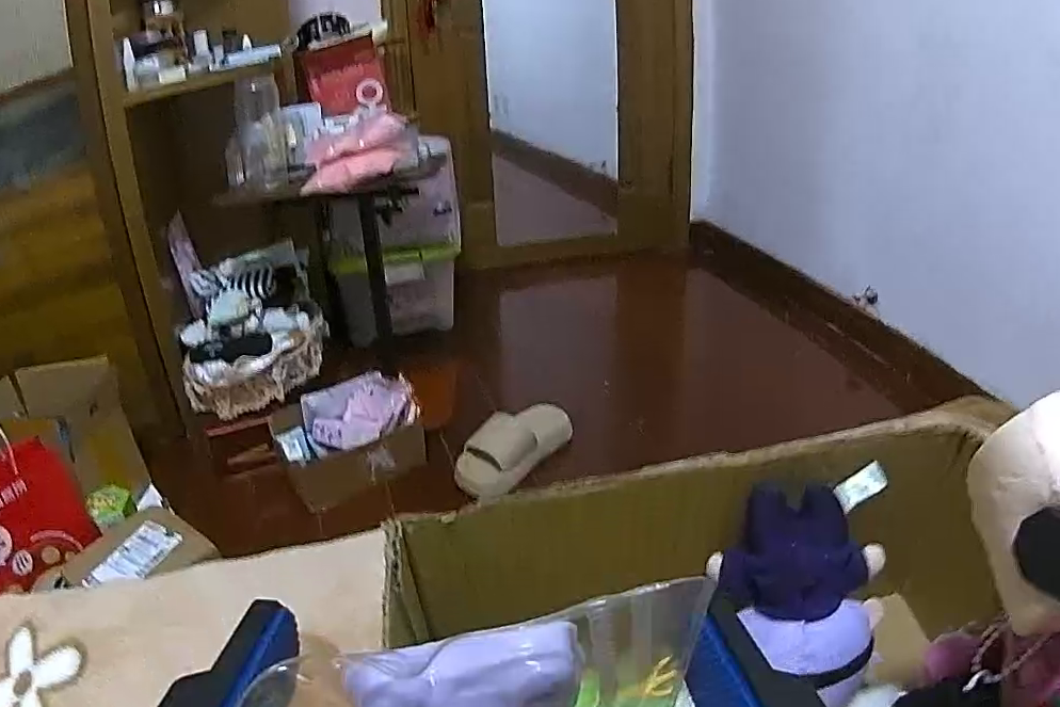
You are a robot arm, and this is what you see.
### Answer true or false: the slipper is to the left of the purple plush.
True

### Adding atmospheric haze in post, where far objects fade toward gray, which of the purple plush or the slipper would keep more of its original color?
The purple plush

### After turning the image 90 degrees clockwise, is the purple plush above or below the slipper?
Below

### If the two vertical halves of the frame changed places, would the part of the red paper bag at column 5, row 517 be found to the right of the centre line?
Yes

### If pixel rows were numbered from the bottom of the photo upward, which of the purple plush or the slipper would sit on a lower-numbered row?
The purple plush

